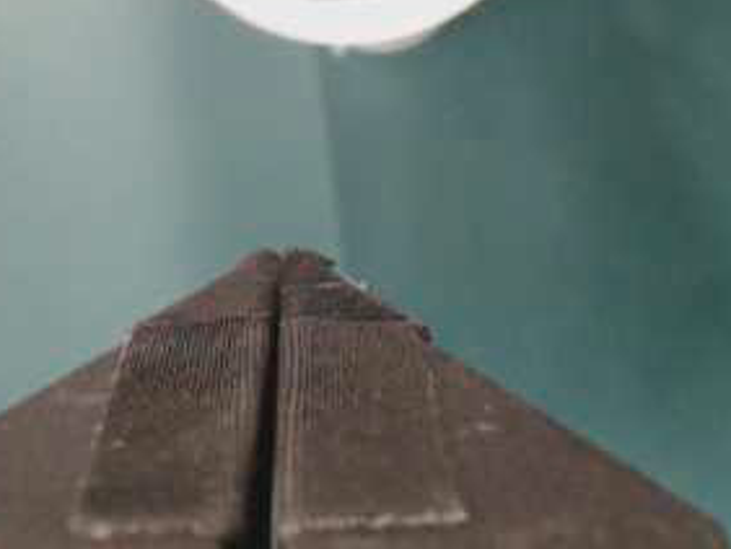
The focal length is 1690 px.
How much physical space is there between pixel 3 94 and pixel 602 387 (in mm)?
130

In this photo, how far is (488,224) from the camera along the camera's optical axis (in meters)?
0.314

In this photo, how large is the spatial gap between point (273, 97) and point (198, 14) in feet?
0.078

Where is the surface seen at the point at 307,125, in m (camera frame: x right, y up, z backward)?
(-0.011, 0.029, -0.323)

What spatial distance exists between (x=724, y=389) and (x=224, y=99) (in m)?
0.109

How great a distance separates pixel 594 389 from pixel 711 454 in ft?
0.077

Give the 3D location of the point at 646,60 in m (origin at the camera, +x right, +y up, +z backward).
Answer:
(0.053, 0.040, -0.318)

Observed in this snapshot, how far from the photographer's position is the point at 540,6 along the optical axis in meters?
0.323

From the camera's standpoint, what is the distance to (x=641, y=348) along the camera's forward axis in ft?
1.000

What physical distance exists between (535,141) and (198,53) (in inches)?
2.69

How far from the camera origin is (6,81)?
1.093ft

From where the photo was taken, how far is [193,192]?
32.3 cm

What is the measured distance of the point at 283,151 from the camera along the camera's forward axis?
0.322m

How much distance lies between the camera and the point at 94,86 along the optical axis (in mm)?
331

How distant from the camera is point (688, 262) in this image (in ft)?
1.010

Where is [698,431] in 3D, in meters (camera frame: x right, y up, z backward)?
(0.059, -0.028, -0.300)

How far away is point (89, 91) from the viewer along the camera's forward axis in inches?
13.01

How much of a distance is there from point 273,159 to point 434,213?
3.3cm
